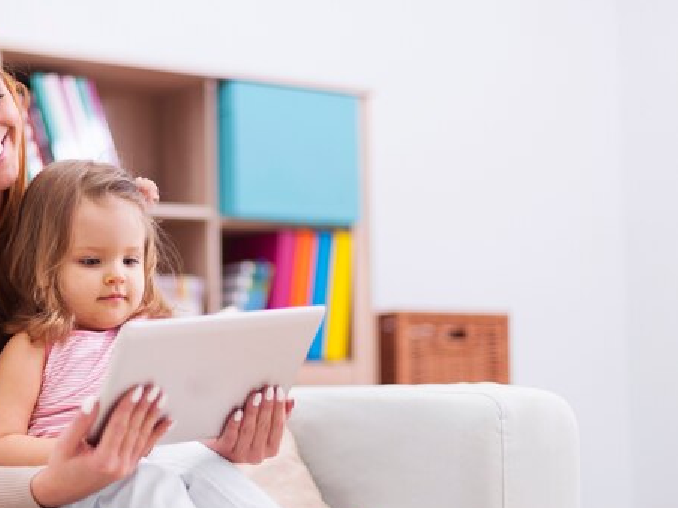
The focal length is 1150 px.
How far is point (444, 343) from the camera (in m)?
3.125
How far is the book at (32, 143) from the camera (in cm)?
261.7
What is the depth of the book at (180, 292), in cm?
278.1
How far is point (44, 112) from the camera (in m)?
2.646
